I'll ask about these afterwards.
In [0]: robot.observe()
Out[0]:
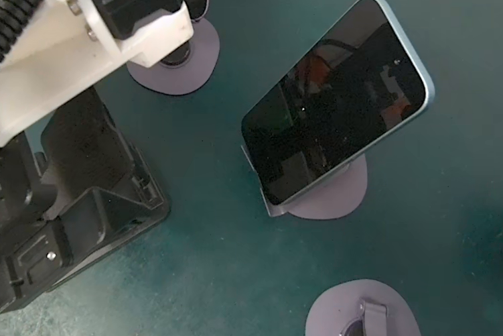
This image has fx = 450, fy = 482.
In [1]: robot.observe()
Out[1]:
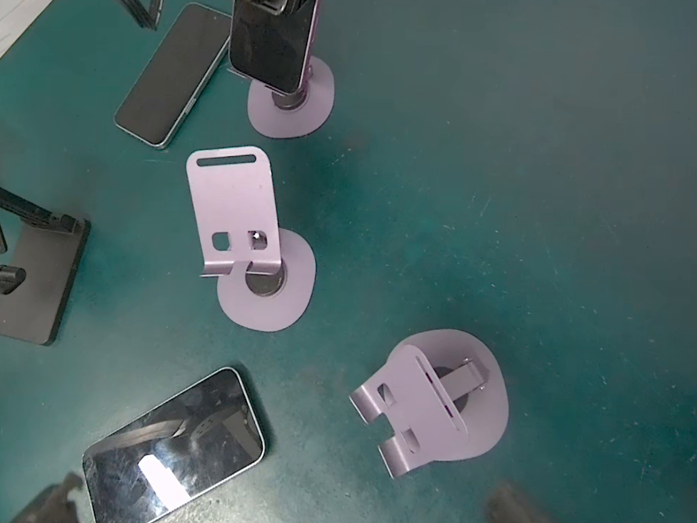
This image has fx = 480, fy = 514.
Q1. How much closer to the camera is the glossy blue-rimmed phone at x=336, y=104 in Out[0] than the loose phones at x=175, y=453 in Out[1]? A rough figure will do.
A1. 9 cm

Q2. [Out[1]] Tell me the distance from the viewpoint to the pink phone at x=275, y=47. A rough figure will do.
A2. 37 cm

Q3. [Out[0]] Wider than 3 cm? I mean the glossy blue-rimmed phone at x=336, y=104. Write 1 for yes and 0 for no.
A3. 1

